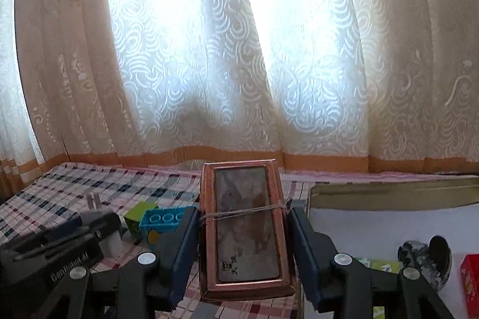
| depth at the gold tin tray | 25 cm |
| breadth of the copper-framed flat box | 4 cm |
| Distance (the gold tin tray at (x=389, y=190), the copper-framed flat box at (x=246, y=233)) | 22 cm |
